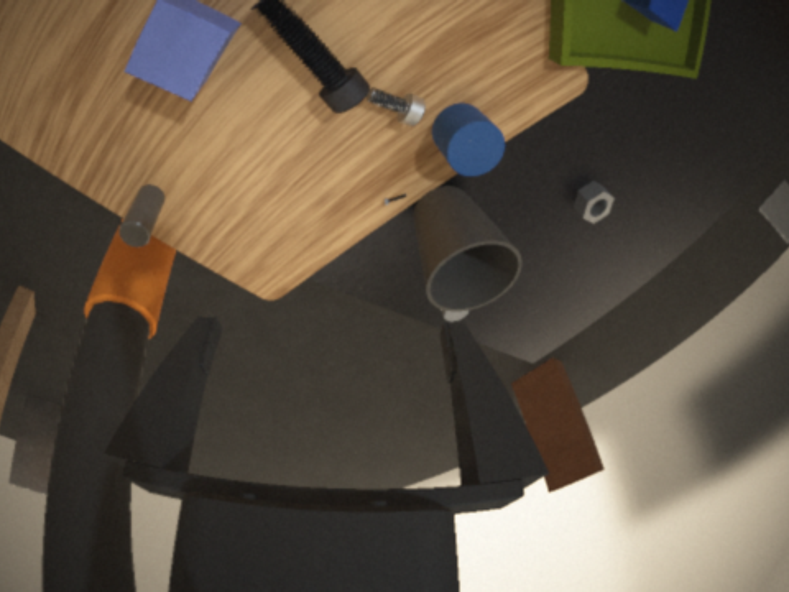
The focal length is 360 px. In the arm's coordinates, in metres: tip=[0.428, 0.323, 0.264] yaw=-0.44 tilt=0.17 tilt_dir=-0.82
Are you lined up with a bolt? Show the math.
Bolt: at (316, 56)
Where the gripper would land: (308, 134)
Offset right in the picture ≈ 0.006 m
Offset up in the picture ≈ 0.066 m
Picture right, in the arm's axes = (cos(yaw), sin(yaw)) = (cos(-0.44), sin(-0.44)) = (0.905, -0.426)
Picture up, in the arm's axes = (-sin(yaw), cos(yaw)) = (0.426, 0.905)
Move = offset right * picture right + offset up * picture up = 0.006 * (0.905, -0.426) + 0.066 * (0.426, 0.905) = (0.034, 0.057) m
Goal = tip + move = (0.428, 0.323) + (0.034, 0.057) = (0.462, 0.380) m
Distance to move = sqrt(0.034^2 + 0.057^2) = 0.066 m
Lined up (within 0.02 m)? 0.066 >= 0.02, so no
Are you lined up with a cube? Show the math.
Cube: at (181, 46)
Where the gripper would land: (308, 134)
Offset right in the picture ≈ -0.067 m
Offset up in the picture ≈ 0.087 m
Picture right, in the arm's axes = (cos(yaw), sin(yaw)) = (cos(-0.44), sin(-0.44)) = (0.905, -0.426)
Picture up, in the arm's axes = (-sin(yaw), cos(yaw)) = (0.426, 0.905)
Move = offset right * picture right + offset up * picture up = -0.067 * (0.905, -0.426) + 0.087 * (0.426, 0.905) = (-0.024, 0.107) m
Goal = tip + move = (0.428, 0.323) + (-0.024, 0.107) = (0.404, 0.430) m
Distance to move = sqrt((-0.024)^2 + 0.107^2) = 0.110 m
Lined up (within 0.02 m)? 0.110 >= 0.02, so no
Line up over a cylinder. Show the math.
Cylinder: at (467, 138)
Where the gripper would land: (308, 134)
Offset right in the picture ≈ 0.108 m
Offset up in the picture ≈ 0.012 m
Picture right, in the arm's axes = (cos(yaw), sin(yaw)) = (cos(-0.44), sin(-0.44)) = (0.905, -0.426)
Picture up, in the arm's axes = (-sin(yaw), cos(yaw)) = (0.426, 0.905)
Move = offset right * picture right + offset up * picture up = 0.108 * (0.905, -0.426) + 0.012 * (0.426, 0.905) = (0.103, -0.035) m
Goal = tip + move = (0.428, 0.323) + (0.103, -0.035) = (0.531, 0.288) m
Distance to move = sqrt(0.103^2 + (-0.035)^2) = 0.109 m
Already lined up (within 0.02 m)? 0.109 >= 0.02, so no
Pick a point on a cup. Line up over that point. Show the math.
Cup: at (470, 268)
Where the gripper would land: (308, 134)
Offset right in the picture ≈ 0.135 m
Offset up in the picture ≈ -0.108 m
Picture right, in the arm's axes = (cos(yaw), sin(yaw)) = (cos(-0.44), sin(-0.44)) = (0.905, -0.426)
Picture up, in the arm's axes = (-sin(yaw), cos(yaw)) = (0.426, 0.905)
Move = offset right * picture right + offset up * picture up = 0.135 * (0.905, -0.426) + (-0.108) * (0.426, 0.905) = (0.076, -0.155) m
Goal = tip + move = (0.428, 0.323) + (0.076, -0.155) = (0.504, 0.168) m
Distance to move = sqrt(0.076^2 + (-0.155)^2) = 0.173 m
Already lined up (within 0.02 m)? 0.173 >= 0.02, so no
